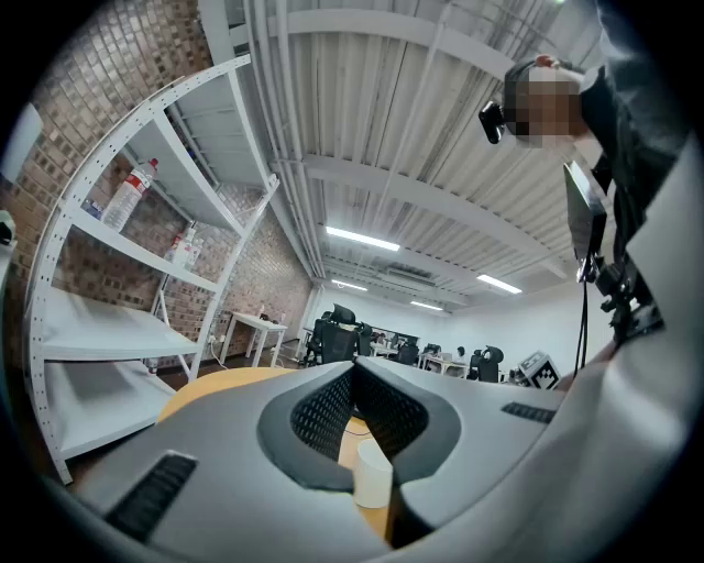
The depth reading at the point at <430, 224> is 2.55 m.
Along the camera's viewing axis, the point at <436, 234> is 2.72 m out.
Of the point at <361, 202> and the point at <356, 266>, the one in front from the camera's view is the point at <361, 202>.
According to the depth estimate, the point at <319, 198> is 2.60 m from the camera.
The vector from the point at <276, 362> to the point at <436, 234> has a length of 3.71 m.
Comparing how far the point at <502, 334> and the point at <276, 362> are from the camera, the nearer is the point at <276, 362>.
